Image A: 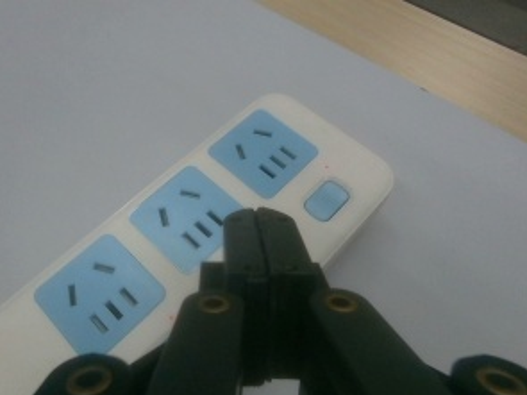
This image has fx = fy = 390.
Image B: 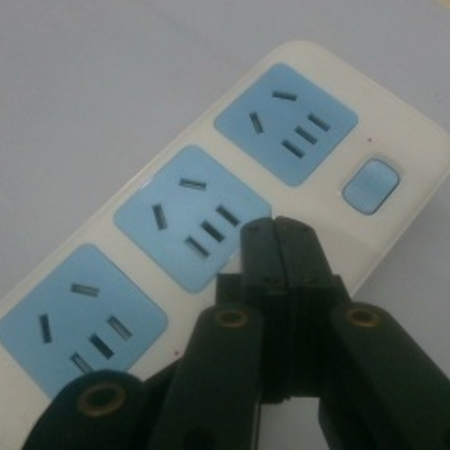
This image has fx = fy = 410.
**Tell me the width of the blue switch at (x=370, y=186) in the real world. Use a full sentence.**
The real-world width of the blue switch at (x=370, y=186) is close to 1.2 cm.

